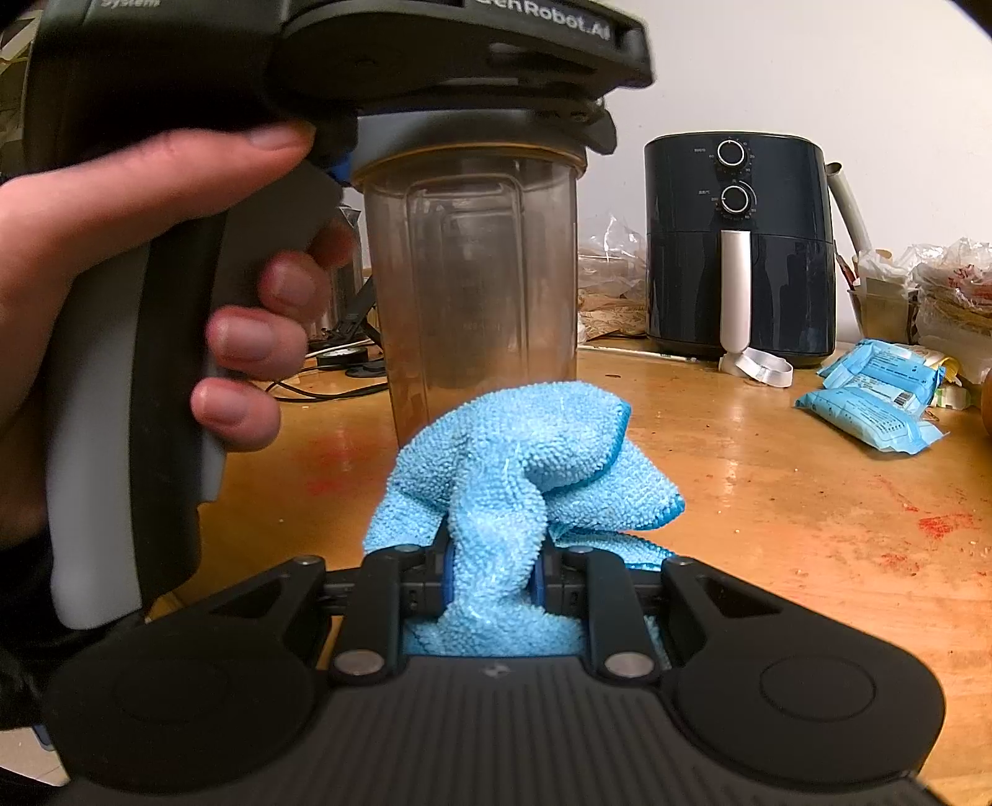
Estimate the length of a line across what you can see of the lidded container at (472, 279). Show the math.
Physical span ≈ 7.8 cm
Edges: (375, 285), (577, 254)
Span in pixels = sqrt((577 - 375)^2 + (285 - 254)^2) = 204 px
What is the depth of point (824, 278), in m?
0.43
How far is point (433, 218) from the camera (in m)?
0.14
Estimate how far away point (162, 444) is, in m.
0.08
